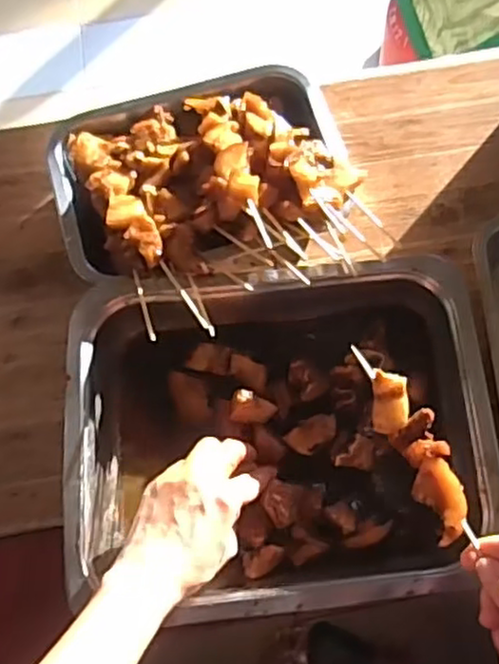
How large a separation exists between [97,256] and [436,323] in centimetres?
30.6

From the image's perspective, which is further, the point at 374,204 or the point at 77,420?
the point at 374,204

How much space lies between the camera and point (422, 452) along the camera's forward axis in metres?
0.439

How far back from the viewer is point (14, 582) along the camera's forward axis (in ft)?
1.908

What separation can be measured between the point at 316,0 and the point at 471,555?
1.964 metres

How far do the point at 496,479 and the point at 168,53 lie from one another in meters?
1.827

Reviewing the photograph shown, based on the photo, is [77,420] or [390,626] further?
[390,626]

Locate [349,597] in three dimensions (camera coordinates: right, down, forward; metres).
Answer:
(0.074, 0.196, 0.484)

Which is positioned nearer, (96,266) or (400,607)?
(96,266)

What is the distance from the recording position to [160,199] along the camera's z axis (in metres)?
0.613

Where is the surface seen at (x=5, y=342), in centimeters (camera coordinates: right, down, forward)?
(-21.8, 1.1, 64.3)

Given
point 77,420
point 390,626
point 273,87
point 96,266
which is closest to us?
point 77,420

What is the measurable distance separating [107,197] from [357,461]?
0.317 m

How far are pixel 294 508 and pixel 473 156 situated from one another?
397mm

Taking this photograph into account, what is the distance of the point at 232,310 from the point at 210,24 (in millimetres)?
1715

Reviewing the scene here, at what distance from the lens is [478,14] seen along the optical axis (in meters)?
1.268

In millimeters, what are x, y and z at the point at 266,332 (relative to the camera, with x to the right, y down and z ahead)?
(17, 1, 604)

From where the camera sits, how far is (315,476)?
55.7 cm

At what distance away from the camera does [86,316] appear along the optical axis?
1.918 feet

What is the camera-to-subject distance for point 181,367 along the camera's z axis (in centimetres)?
60.0

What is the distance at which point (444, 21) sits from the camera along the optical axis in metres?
1.271

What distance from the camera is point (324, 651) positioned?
3.896ft

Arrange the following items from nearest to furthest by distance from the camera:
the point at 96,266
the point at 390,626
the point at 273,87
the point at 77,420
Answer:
the point at 77,420 → the point at 96,266 → the point at 273,87 → the point at 390,626
